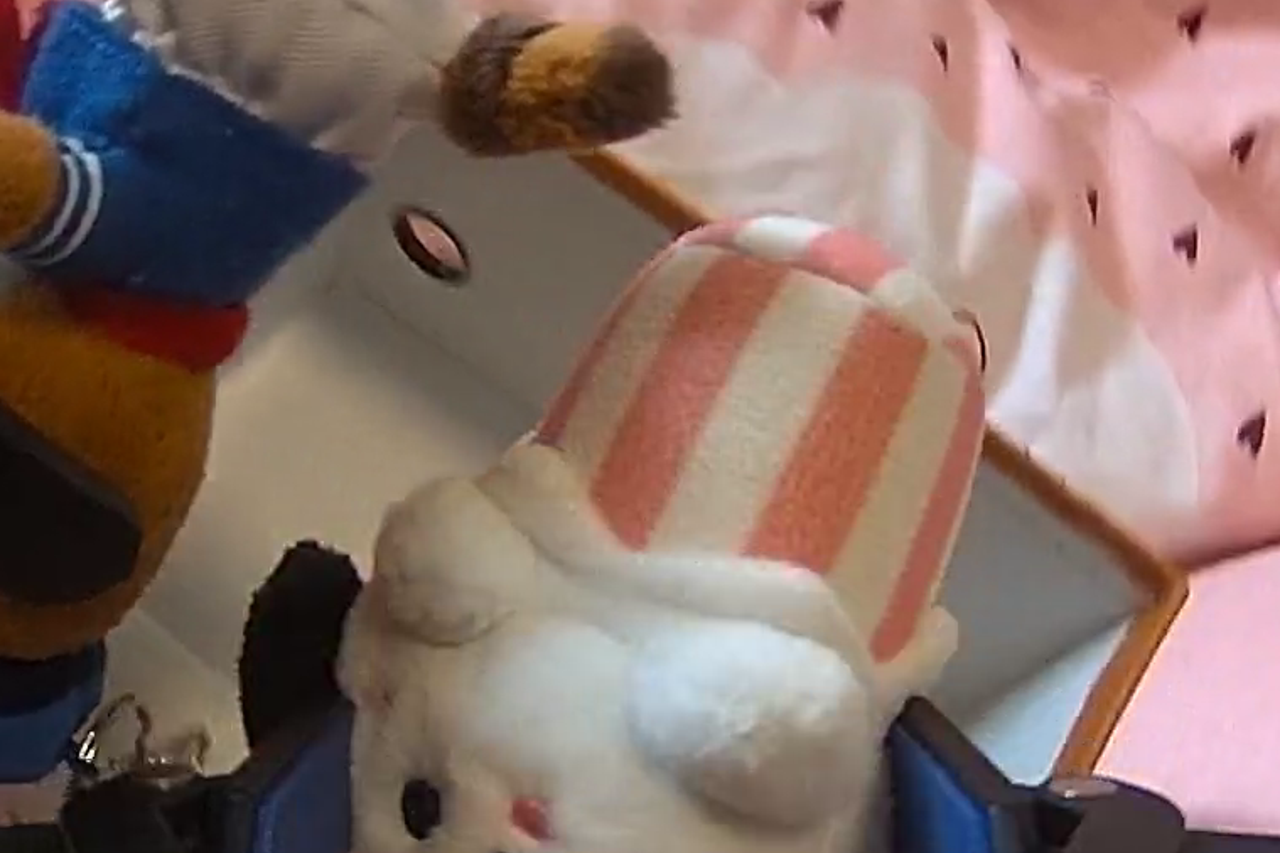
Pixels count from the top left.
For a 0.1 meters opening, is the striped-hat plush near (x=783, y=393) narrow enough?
Yes.
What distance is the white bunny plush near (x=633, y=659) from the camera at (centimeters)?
Its depth is about 12.2 centimeters.
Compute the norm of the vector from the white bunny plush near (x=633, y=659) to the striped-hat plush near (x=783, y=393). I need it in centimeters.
I'd say 3.1 centimeters.
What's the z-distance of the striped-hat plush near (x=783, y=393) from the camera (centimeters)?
Its depth is about 12.9 centimeters.
